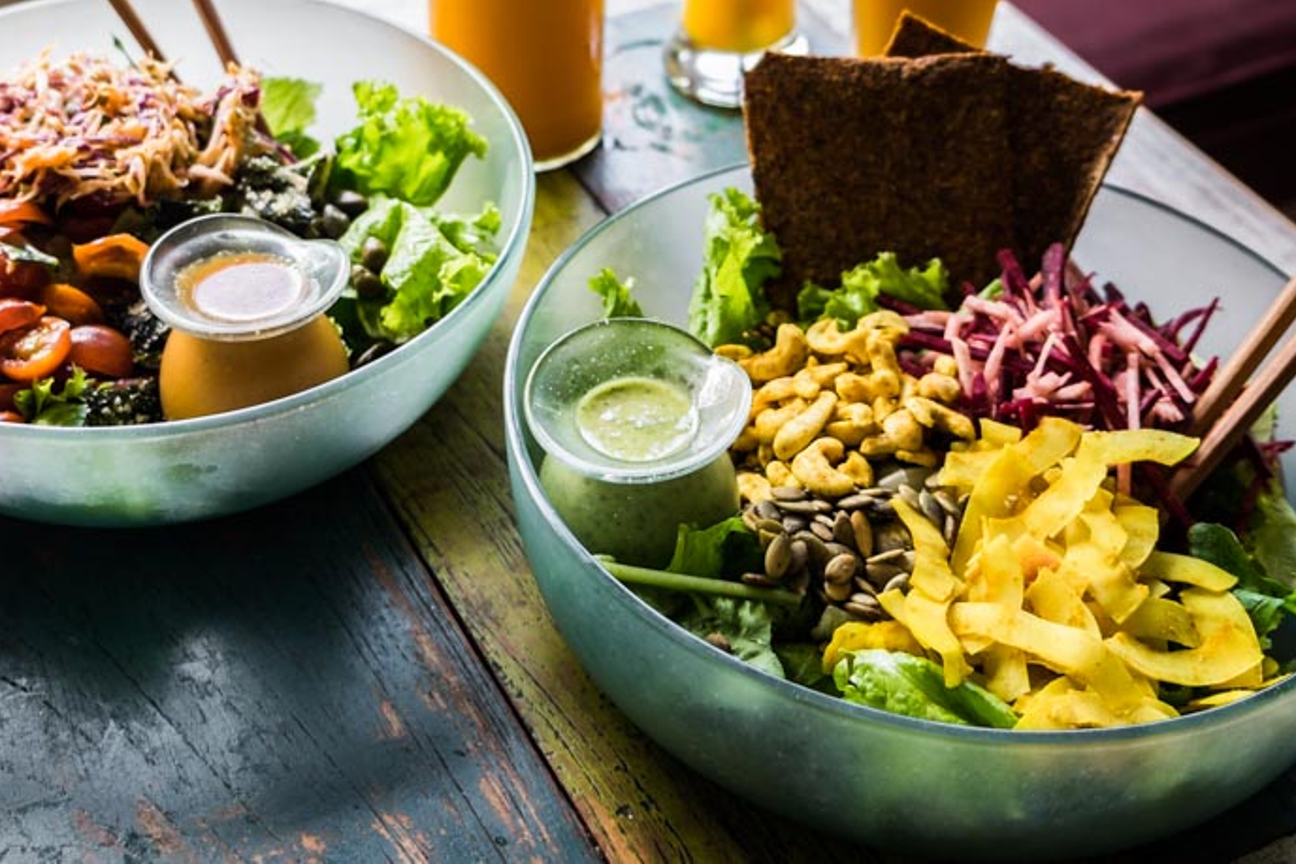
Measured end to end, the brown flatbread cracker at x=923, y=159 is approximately 10.2 centimetres.
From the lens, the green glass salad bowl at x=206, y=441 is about 67.9 centimetres away.
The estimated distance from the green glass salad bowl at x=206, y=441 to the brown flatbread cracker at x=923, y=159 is 22.2 centimetres.
